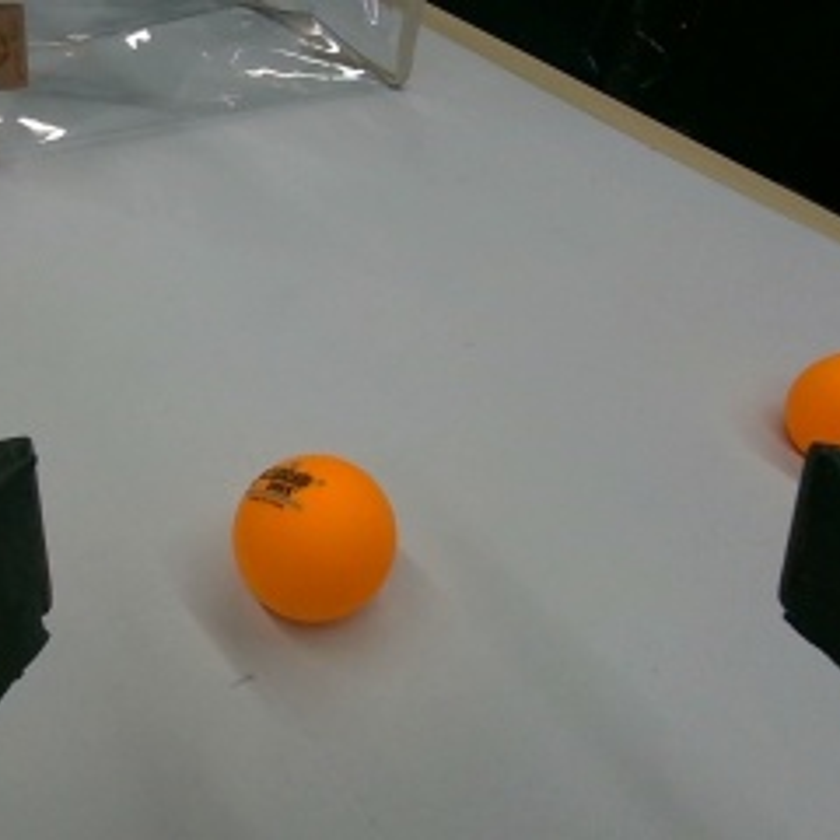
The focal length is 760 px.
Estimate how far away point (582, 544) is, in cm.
22.3
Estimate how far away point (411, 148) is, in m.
0.39
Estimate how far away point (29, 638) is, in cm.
8.0
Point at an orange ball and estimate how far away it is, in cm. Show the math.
Position in the image: (316, 519)
Endpoints: (315, 456), (315, 621)
Apparent span = 621 - 456 = 165 px
True span ~ 3.8 cm
Distance from the camera = focal length * true span / apparent span = 760 * 3.8 / 165 = 17.5 cm
